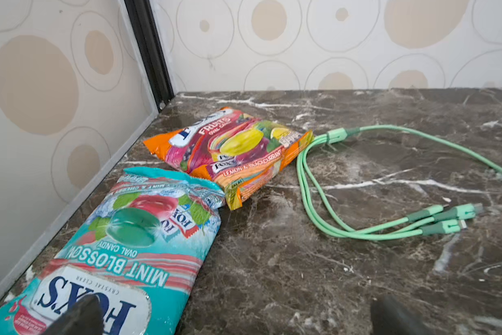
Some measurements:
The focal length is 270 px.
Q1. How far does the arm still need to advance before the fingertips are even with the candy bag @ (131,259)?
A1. 0.089 metres.

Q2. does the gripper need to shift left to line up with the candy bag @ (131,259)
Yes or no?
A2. Yes.

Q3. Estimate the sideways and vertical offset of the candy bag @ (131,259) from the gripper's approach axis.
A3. 0.077 metres left, then 0.069 metres down.

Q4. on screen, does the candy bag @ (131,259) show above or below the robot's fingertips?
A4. Above.

